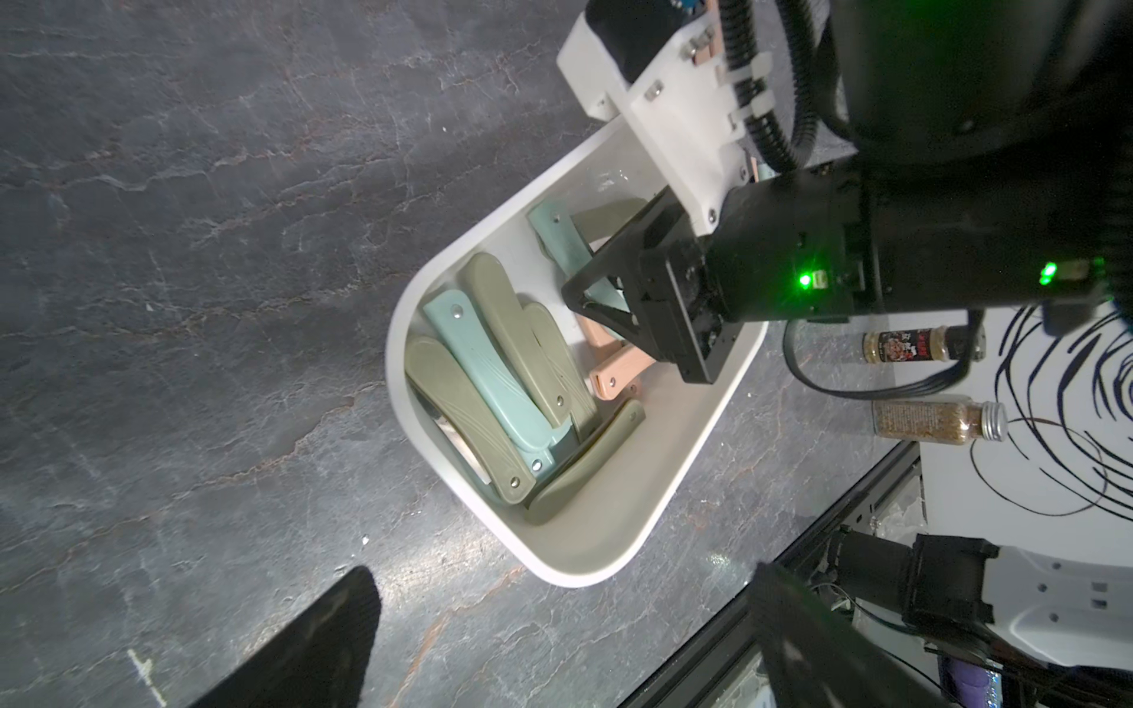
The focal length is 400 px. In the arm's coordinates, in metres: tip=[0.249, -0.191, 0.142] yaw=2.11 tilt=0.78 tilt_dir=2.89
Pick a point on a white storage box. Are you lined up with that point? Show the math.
White storage box: at (595, 537)
Spot straight below the gripper: (413, 473)
Gap right in the image ≈ 0.080 m
Gap up in the image ≈ -0.033 m
Image right, in the arm's axes = (cos(yaw), sin(yaw)) = (cos(2.11), sin(2.11)) = (-0.513, 0.858)
Image up, in the arm's axes = (-sin(yaw), cos(yaw)) = (-0.858, -0.513)
Move = gap right × image right + gap up × image up = 0.080 × (-0.513, 0.858) + (-0.033) × (-0.858, -0.513) = (-0.013, 0.086) m
Goal = tip + move = (0.249, -0.191) + (-0.013, 0.086) = (0.236, -0.105) m
Length of the move = √((-0.013)² + 0.086²) = 0.087 m
Lined up (within 0.02 m)? 0.087 ≥ 0.02, so no
